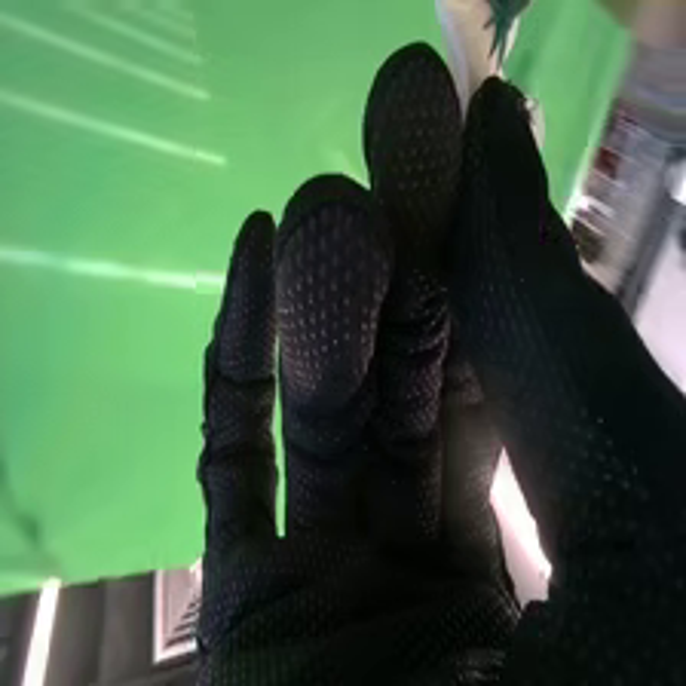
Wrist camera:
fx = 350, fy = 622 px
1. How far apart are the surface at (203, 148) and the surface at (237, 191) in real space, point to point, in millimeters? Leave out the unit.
50
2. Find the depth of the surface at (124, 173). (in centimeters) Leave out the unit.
36.5
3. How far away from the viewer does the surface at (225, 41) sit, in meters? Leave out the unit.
0.359
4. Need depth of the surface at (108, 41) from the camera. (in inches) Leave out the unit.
12.4
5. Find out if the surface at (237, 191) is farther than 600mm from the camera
No
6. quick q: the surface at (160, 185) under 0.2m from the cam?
No
